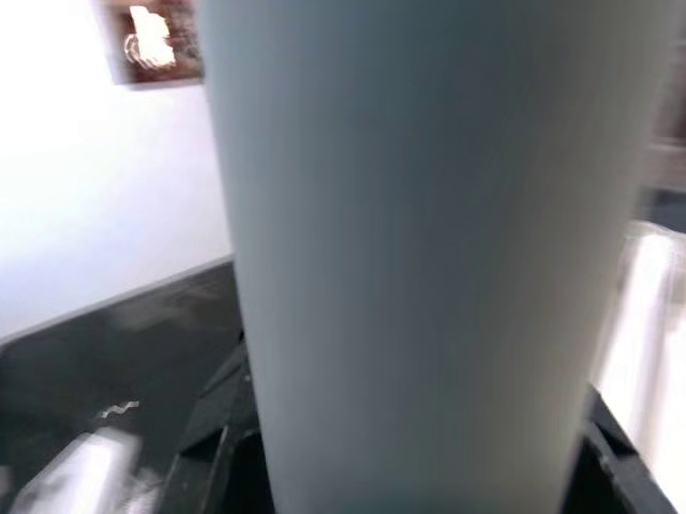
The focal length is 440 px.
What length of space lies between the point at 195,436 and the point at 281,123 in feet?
0.154

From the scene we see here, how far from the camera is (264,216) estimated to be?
0.166 ft

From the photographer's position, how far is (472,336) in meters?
0.051

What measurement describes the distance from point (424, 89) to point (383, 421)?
4.1 centimetres

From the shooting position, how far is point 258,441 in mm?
63

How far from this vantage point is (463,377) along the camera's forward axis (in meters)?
0.053

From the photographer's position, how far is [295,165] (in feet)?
0.149

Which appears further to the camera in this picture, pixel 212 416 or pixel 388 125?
pixel 212 416

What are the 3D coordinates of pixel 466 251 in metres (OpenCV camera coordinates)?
(0.013, 0.000, 0.045)

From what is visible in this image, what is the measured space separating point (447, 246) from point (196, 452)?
47 mm

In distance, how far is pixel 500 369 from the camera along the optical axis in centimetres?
5.3

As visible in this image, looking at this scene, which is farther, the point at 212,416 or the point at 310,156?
the point at 212,416

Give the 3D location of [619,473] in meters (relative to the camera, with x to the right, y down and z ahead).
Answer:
(0.040, 0.032, 0.063)

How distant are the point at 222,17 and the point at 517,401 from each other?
5.7cm

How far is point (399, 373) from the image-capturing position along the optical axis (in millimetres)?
54

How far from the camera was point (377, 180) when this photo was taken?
44 millimetres

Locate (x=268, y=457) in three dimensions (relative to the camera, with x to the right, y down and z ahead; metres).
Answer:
(-0.011, 0.030, 0.064)

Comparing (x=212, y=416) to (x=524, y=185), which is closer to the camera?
(x=524, y=185)

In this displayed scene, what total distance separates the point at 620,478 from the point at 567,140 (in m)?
0.051

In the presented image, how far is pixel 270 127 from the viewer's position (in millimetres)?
45
